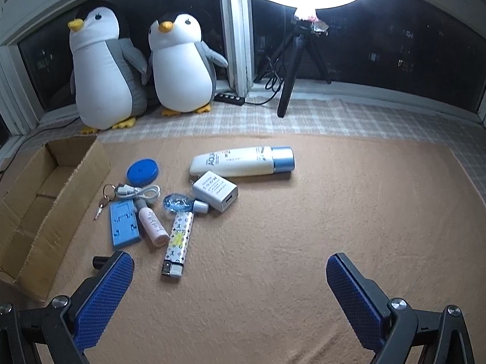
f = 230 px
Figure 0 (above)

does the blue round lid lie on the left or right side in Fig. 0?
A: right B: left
B: left

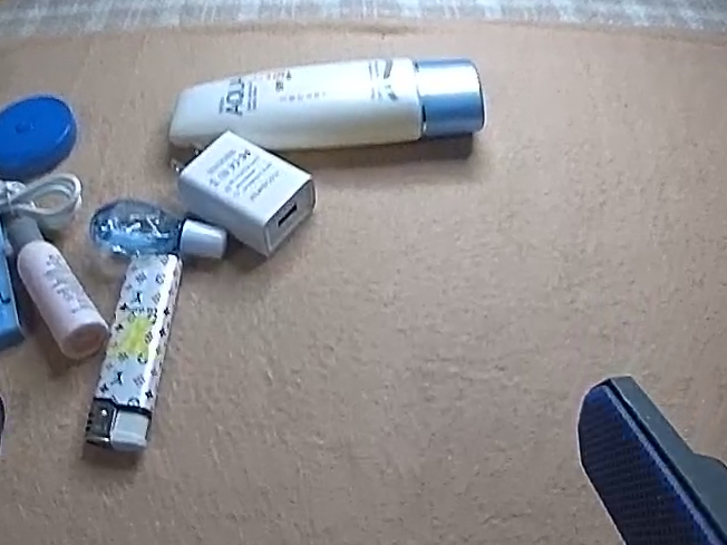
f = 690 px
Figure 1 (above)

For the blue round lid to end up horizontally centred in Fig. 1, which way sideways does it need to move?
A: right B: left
A: right

